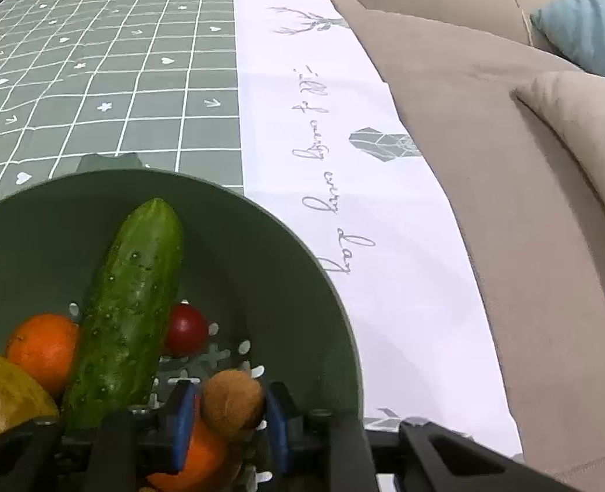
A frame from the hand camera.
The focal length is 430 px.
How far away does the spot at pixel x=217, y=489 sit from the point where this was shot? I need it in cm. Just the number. 15.8
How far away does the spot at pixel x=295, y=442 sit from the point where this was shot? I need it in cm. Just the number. 9.3
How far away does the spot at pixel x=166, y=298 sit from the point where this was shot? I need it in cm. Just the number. 17.9
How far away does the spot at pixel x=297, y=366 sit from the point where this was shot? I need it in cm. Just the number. 17.7
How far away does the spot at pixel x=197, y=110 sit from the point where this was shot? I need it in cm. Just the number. 36.4
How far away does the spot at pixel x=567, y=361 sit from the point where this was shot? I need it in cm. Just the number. 25.5
